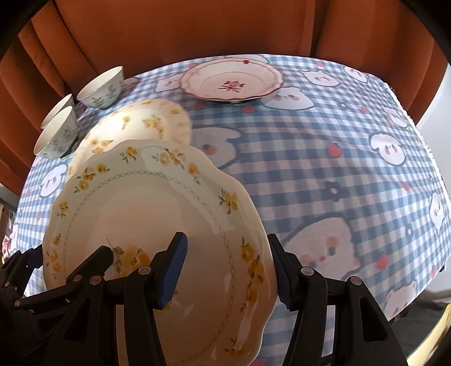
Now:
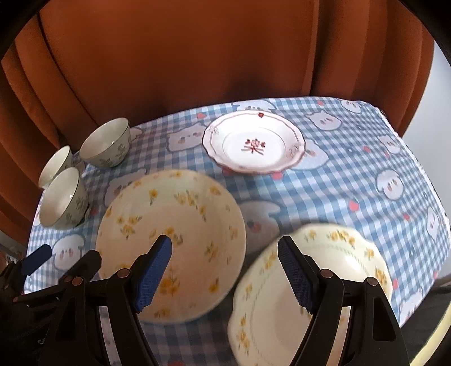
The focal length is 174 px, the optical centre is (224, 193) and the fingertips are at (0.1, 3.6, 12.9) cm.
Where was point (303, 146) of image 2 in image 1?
[280, 84]
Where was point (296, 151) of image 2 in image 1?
[271, 87]
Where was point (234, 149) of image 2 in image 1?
[211, 87]
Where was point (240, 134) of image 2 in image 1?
[221, 77]
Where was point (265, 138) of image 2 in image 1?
[245, 81]
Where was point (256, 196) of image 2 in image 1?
[219, 124]
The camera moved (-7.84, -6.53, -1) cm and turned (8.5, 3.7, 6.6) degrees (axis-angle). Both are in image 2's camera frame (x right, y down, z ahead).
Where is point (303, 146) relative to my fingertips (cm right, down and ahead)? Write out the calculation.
In image 1: (280, 84)
Lens distortion: noticeable, but triangulation still works here
Corrected for the turn = (280, 84) rotated by (-8.5, -3.7, -6.6) degrees = (254, 114)
Parallax in x = 254 - 303 = -49 px
Pixels from centre = 254 - 224 = 30 px
Depth = (focal length × move right - pixels from centre × move ahead) / parallax = (174 × (-7.84) - 30 × (-1)) / (-49) = (-1364.16 - (-30)) / (-49) = -1334.16 / (-49) = 27.2 cm
Right of the camera ≈ 13.8 cm
Down from the camera ≈ -8.1 cm
Offset = (right, down, depth) - fingertips = (13.8, -8.1, 27.2) - (0.1, 3.6, 12.9) = (13.7, -11.7, 14.3) cm
Between the fingers? no
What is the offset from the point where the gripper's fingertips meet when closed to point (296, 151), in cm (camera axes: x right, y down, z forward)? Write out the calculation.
In image 1: (271, 87)
Lens distortion: noticeable, but triangulation still works here
Corrected for the turn = (271, 87) rotated by (-8.5, -3.7, -6.6) degrees = (246, 117)
Parallax in x = 246 - 296 = -50 px
Pixels from centre = 246 - 224 = 22 px
Depth = (focal length × move right - pixels from centre × move ahead) / parallax = (174 × (-7.84) - 22 × (-1)) / (-50) = (-1364.16 - (-22)) / (-50) = -1342.16 / (-50) = 26.8 cm
Right of the camera ≈ 12.0 cm
Down from the camera ≈ -7.1 cm
Offset = (right, down, depth) - fingertips = (12.0, -7.1, 26.8) - (0.1, 3.6, 12.9) = (11.9, -10.7, 13.9) cm
Between the fingers? no
